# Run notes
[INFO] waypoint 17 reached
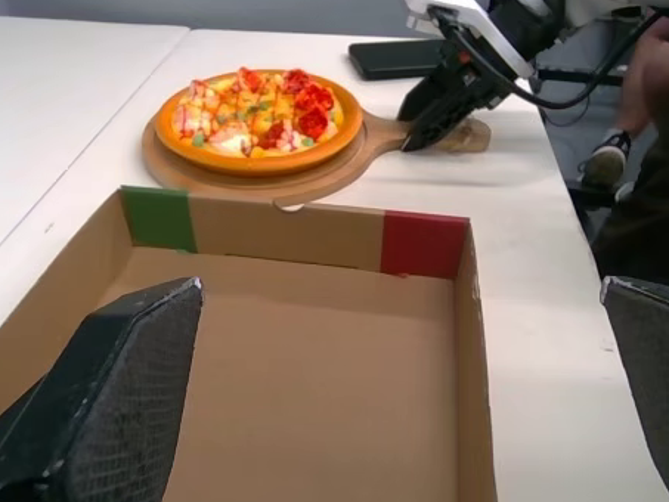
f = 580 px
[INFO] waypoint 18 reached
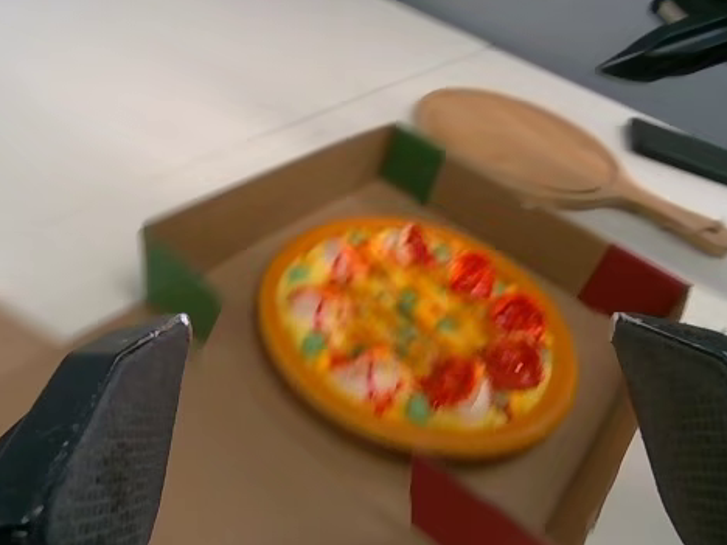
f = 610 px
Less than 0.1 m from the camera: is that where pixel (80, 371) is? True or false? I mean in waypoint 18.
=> true
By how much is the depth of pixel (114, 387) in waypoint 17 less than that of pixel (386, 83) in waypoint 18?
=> 0.530 m
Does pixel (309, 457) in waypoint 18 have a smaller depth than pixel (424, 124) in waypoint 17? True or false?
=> true
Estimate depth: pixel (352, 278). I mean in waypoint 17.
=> about 0.360 m
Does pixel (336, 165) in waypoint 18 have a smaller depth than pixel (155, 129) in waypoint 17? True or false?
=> true
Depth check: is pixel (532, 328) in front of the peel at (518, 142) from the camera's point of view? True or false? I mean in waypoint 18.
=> true
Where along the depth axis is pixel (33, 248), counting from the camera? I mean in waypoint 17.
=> about 0.377 m
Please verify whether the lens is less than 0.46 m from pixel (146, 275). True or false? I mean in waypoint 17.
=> true
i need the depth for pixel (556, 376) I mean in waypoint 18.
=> about 0.313 m
